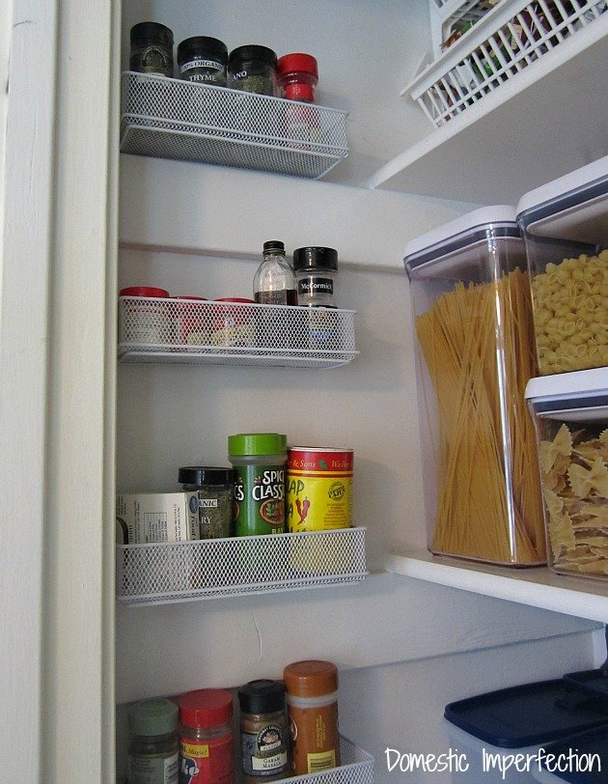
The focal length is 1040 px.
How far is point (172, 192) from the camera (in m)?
0.965
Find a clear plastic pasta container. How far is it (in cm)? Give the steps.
Location: (477, 389)
Opposite edges: (465, 215), (488, 560)
Apparent span = sqrt((488 - 465)**2 + (560 - 215)**2) = 346 px
Actual span ~ 30.5 cm
Depth = focal length * actual span / apparent span = 1040 * 30.5 / 346 = 91.7 cm
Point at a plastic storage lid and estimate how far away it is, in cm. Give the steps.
Location: (461, 235)
Opposite edges: (403, 258), (515, 214)
Apparent span = sqrt((515 - 403)**2 + (258 - 214)**2) = 120 px
Actual span ~ 10.8 cm
Depth = focal length * actual span / apparent span = 1040 * 10.8 / 120 = 93.6 cm
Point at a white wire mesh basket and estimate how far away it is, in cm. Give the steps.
Location: (237, 566)
Opposite edges: (116, 577), (363, 554)
Apparent span = sqrt((363 - 116)**2 + (577 - 554)**2) = 248 px
Actual span ~ 21.0 cm
Depth = focal length * actual span / apparent span = 1040 * 21.0 / 248 = 88.1 cm
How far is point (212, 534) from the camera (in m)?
0.889
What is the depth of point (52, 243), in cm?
83.2
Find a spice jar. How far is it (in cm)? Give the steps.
Location: (313, 715)
Opposite edges: (311, 659), (315, 772)
Apparent span = sqrt((315 - 311)**2 + (772 - 659)**2) = 113 px
Actual span ~ 9.8 cm
Depth = focal length * actual span / apparent span = 1040 * 9.8 / 113 = 90.2 cm
